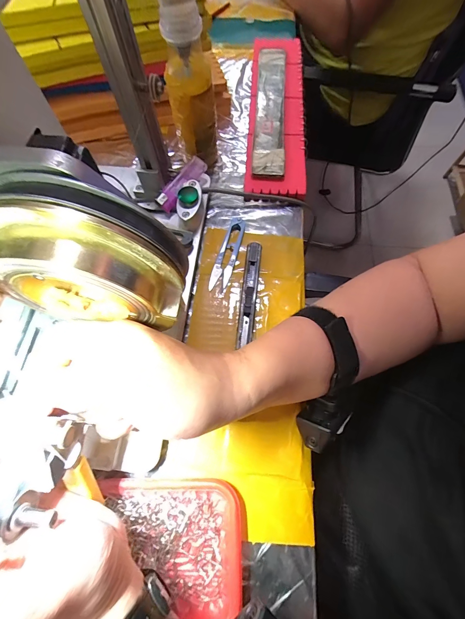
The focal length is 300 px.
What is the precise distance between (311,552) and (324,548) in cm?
9.0

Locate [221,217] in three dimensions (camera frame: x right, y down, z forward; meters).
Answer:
(-0.015, -0.120, 0.386)

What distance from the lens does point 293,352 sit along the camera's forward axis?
0.689 ft

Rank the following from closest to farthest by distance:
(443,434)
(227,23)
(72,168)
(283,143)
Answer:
(72,168) → (443,434) → (283,143) → (227,23)

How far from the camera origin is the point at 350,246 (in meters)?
1.281

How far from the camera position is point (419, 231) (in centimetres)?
132.1

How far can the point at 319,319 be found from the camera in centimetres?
24.3

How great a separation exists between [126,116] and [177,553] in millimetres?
394

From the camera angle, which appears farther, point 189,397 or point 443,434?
point 443,434

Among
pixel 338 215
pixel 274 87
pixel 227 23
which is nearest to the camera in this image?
pixel 274 87

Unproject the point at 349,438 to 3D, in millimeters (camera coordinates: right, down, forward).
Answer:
(133, 147, 337)

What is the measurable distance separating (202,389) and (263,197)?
0.969ft

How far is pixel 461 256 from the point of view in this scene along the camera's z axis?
0.248 meters

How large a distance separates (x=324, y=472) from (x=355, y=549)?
7.2cm

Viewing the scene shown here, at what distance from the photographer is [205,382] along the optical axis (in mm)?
174

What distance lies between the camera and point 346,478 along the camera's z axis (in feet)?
1.078

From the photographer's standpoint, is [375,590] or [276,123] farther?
[276,123]

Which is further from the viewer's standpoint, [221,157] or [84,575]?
[221,157]

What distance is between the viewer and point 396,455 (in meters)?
0.301

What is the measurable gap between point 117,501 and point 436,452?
292 mm

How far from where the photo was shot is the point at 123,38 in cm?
23.9

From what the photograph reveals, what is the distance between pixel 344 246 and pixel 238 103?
3.066ft

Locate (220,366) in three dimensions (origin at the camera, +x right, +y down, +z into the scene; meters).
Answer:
(-0.008, 0.036, 0.188)
